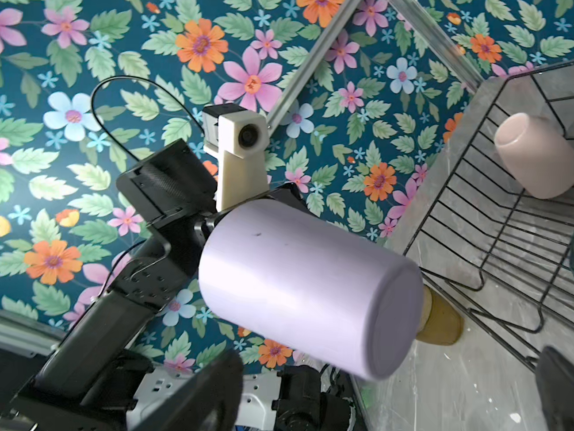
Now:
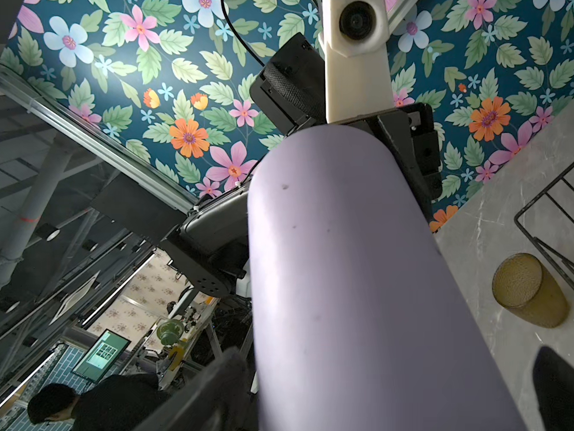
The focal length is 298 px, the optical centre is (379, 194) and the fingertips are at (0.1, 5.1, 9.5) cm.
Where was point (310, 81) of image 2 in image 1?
[186, 174]
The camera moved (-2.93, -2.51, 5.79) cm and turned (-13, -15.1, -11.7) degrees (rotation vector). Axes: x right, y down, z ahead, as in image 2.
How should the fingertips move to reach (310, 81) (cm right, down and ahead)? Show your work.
In image 1: (186, 174)
Lens distortion: small, but non-square pixels can throw off triangulation
Depth by eye: about 24.6 cm
Right of the camera: about -5.7 cm
Down from the camera: about -8.7 cm
Offset = (right, down, depth) - fingertips = (-5.7, -8.7, 24.6) - (0.1, 5.1, 9.5) = (-5.8, -13.8, 15.1) cm
Would the fingertips close on that exact spot? no
